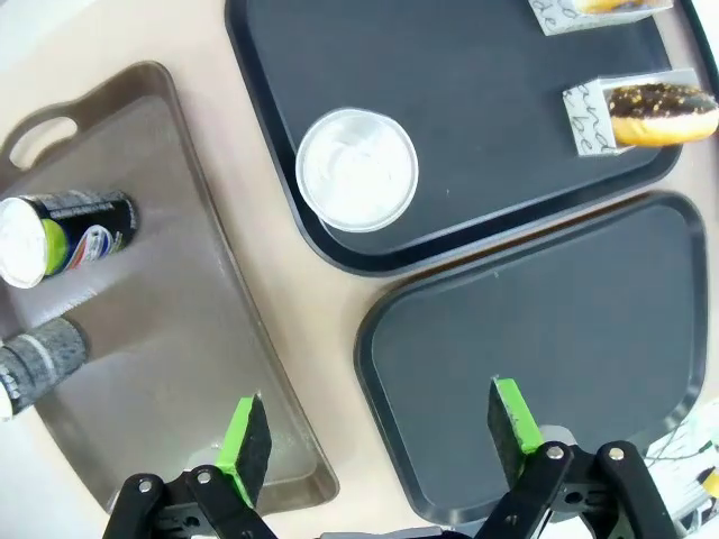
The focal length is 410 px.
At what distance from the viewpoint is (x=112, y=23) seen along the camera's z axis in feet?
0.806

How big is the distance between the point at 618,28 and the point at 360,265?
0.293m

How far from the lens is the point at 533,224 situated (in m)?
0.288

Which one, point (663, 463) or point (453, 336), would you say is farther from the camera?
point (663, 463)

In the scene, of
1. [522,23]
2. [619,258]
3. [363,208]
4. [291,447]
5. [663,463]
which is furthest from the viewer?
[663,463]

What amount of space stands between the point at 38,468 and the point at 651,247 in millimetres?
725

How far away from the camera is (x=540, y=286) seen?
11.82 inches

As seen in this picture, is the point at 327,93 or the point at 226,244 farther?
the point at 226,244

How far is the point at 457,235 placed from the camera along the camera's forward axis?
290mm

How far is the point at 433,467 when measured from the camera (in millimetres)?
341

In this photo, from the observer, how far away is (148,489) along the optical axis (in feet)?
0.319

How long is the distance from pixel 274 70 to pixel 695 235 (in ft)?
1.284

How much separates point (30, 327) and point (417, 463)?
397 mm

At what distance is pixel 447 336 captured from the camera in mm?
309

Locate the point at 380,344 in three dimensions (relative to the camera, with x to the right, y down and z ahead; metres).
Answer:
(0.016, 0.053, 0.310)

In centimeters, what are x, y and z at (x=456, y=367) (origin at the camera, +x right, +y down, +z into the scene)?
(7.8, 7.4, 31.6)

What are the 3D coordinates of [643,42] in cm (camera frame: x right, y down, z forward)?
(24.0, -19.7, 24.3)

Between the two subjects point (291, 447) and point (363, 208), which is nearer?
point (363, 208)

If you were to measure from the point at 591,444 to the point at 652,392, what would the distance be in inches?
3.26

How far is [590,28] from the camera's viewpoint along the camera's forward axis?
0.244 m

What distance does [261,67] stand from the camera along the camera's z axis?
0.259 m

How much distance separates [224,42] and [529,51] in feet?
0.745

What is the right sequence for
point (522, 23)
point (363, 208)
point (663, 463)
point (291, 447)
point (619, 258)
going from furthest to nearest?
point (663, 463) → point (291, 447) → point (619, 258) → point (522, 23) → point (363, 208)
